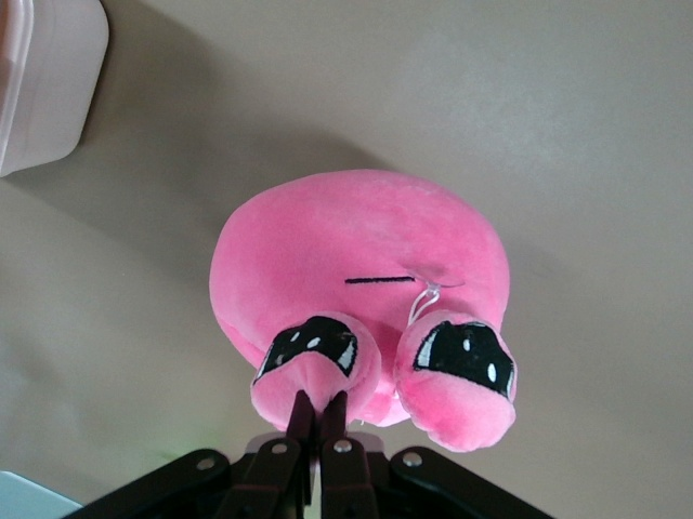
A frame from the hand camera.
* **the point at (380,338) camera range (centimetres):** 21.4
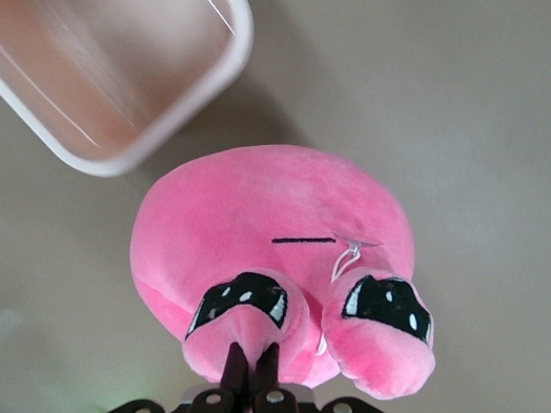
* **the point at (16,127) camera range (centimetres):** 54.1
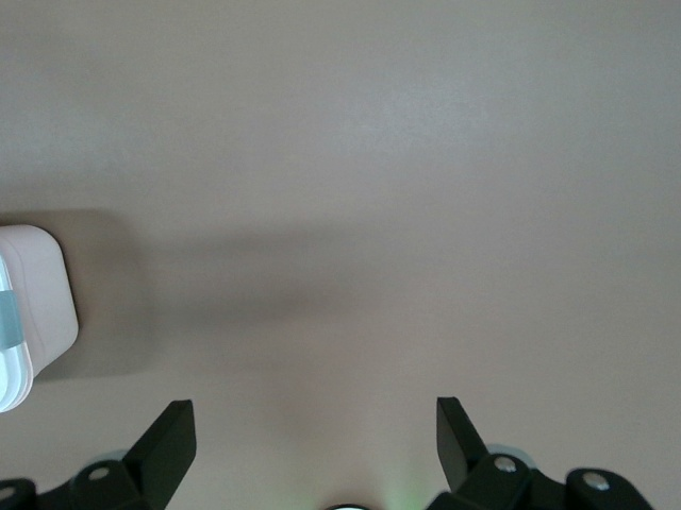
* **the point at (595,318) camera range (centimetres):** 59.7
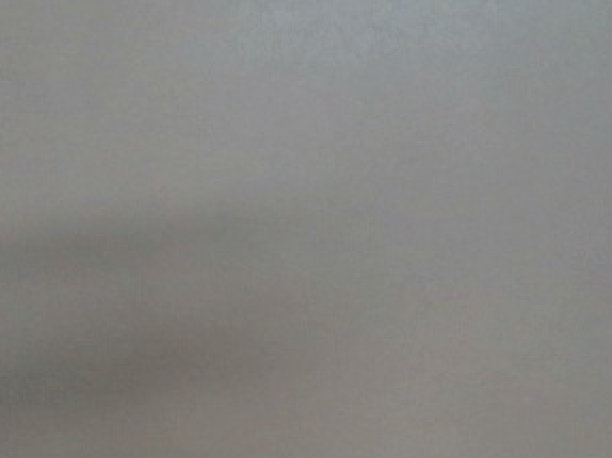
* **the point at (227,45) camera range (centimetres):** 56.9
